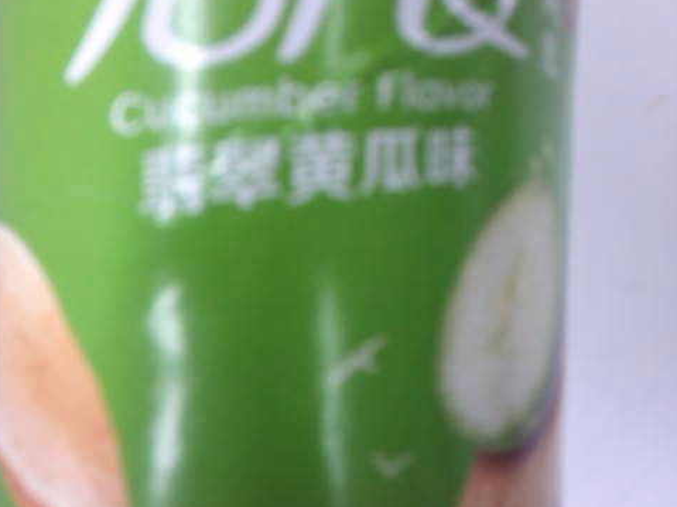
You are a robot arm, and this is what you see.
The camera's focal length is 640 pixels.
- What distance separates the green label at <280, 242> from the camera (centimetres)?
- 6 cm.
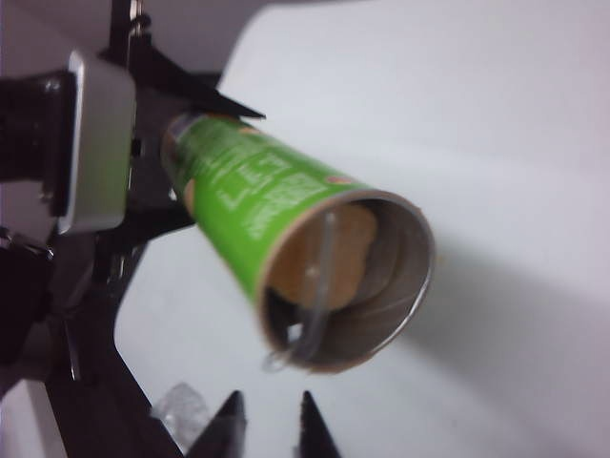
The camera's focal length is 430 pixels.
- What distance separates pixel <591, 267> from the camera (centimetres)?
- 21 cm.
